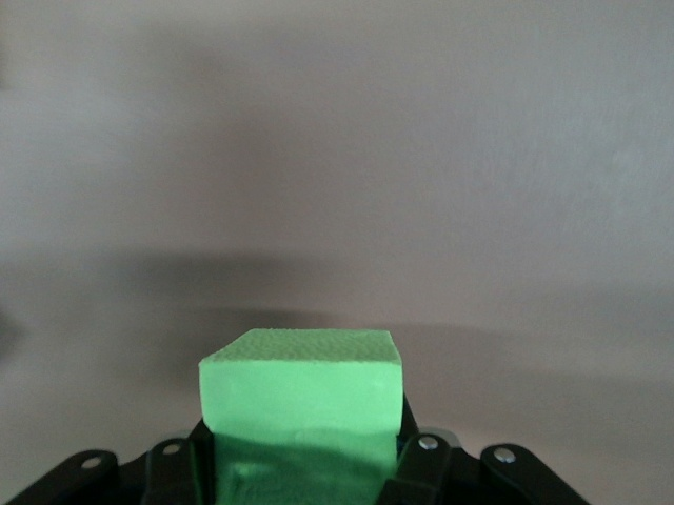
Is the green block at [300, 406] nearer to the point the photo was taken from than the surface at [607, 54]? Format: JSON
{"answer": true}
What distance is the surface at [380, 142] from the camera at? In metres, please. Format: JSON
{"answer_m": 0.263}
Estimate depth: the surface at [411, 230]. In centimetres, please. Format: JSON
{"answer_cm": 26.6}
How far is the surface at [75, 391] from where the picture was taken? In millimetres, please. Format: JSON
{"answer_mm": 321}
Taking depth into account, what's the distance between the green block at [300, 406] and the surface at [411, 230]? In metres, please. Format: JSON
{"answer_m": 0.170}
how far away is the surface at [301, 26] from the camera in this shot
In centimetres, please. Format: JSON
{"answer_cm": 26.2}
